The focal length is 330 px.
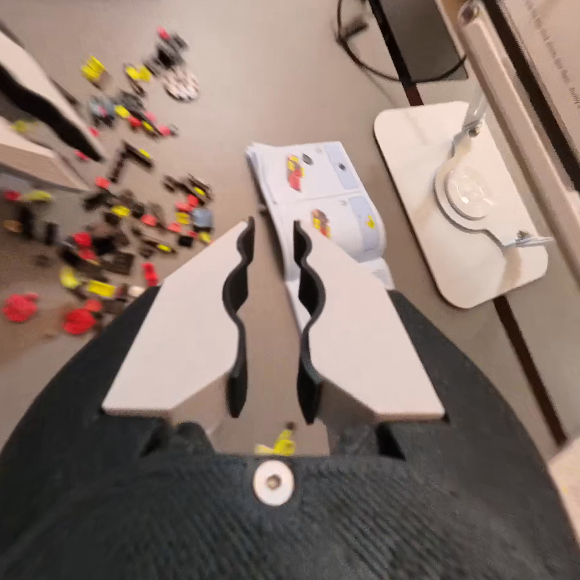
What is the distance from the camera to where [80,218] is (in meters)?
0.24

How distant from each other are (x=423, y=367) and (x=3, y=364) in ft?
0.86

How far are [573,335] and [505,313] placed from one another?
3.82 inches

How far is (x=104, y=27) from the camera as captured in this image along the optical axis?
266 millimetres

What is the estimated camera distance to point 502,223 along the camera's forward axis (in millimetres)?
384

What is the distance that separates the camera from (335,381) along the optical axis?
72 mm

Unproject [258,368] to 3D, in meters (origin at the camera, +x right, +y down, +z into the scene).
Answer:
(-0.026, 0.059, 0.274)

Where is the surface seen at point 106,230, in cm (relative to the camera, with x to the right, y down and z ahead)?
(-14.0, -4.7, 24.3)

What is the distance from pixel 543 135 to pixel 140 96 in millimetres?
308

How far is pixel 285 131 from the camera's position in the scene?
1.033 feet

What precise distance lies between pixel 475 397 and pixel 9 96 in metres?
0.24

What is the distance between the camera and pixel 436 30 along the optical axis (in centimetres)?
41.0

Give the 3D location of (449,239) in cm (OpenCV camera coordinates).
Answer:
(16.7, -5.6, 35.7)

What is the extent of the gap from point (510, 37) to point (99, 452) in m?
0.31

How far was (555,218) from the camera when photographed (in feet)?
0.70

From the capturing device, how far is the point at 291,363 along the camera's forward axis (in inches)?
11.21

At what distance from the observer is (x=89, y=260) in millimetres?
238
